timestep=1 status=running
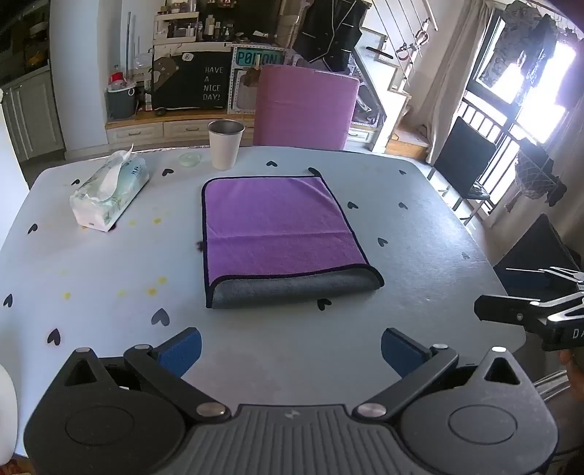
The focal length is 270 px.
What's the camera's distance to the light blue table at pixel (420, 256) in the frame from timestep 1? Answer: Looks like 22.0 inches.
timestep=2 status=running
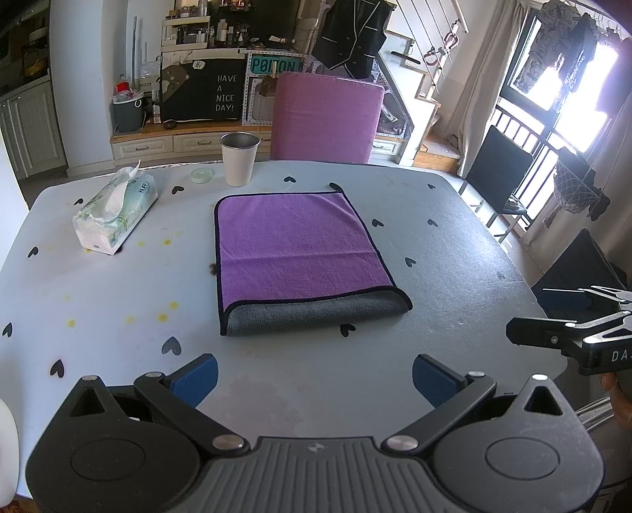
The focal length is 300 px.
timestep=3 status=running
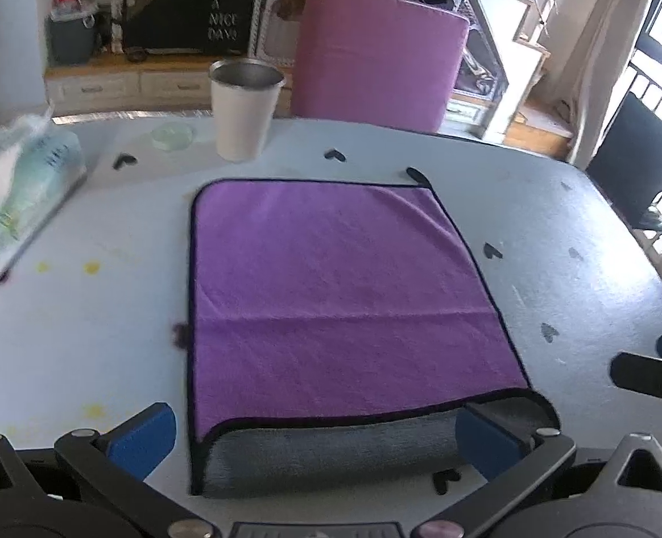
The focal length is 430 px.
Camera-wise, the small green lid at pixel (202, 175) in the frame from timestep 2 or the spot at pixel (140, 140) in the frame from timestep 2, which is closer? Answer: It looks like the small green lid at pixel (202, 175) in the frame from timestep 2 is nearer.
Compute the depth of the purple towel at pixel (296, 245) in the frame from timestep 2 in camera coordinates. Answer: Looks like 20.6 inches.
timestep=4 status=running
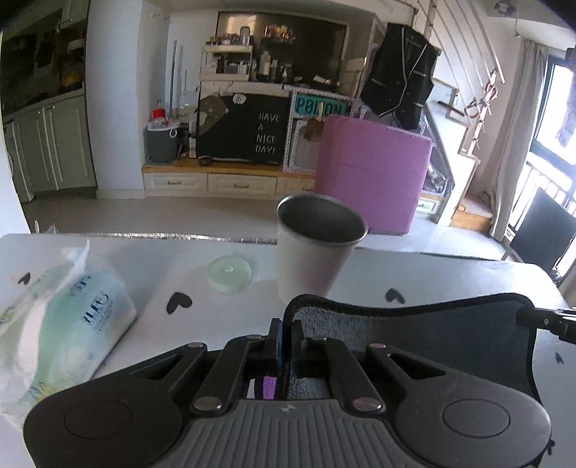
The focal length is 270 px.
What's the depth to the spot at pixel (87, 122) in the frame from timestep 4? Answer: It's 52.5 inches away.
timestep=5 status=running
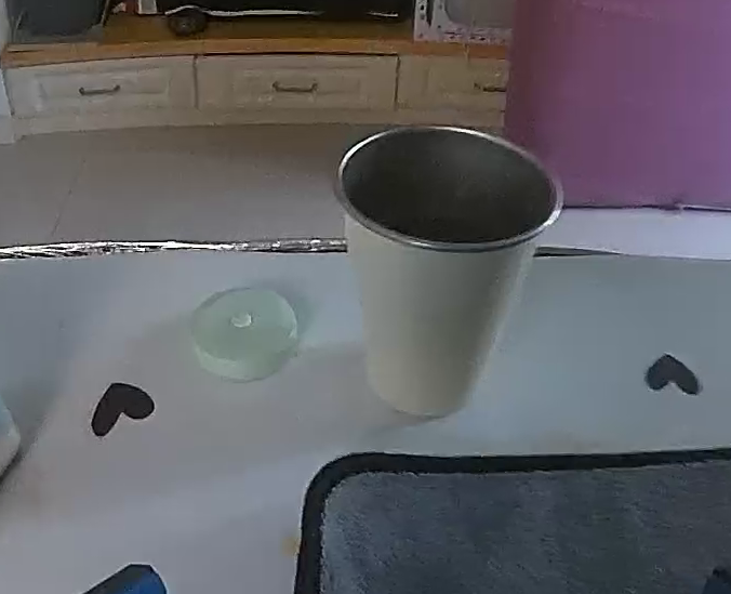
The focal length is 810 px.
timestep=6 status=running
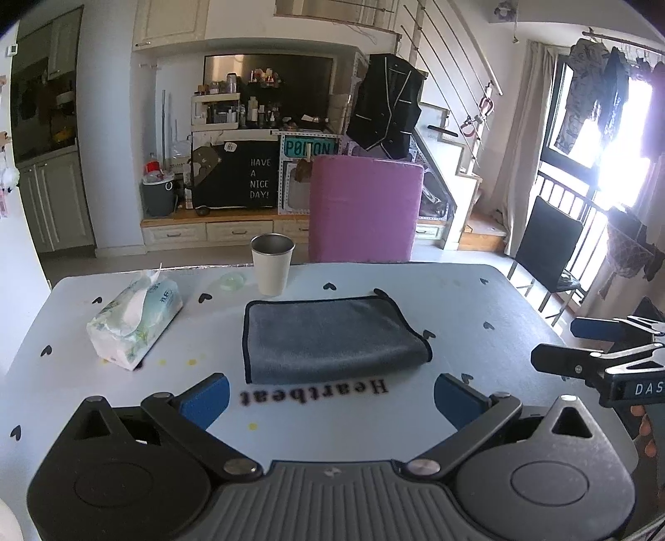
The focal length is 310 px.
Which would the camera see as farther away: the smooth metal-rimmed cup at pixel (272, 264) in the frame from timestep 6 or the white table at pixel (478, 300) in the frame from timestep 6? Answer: The white table, by depth.
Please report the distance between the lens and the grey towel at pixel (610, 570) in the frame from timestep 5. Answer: 11.1 inches.
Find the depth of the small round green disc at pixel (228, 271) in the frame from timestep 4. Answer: That's 12.0 inches.
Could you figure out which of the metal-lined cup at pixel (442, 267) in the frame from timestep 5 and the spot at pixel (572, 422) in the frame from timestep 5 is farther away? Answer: The spot at pixel (572, 422) in the frame from timestep 5.
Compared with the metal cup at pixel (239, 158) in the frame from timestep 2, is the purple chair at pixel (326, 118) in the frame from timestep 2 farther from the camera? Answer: yes
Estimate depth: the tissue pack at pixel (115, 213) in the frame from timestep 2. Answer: Close to 16.3 inches.
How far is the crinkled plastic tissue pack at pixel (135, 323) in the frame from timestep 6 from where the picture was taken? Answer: Depth: 16.4 inches.
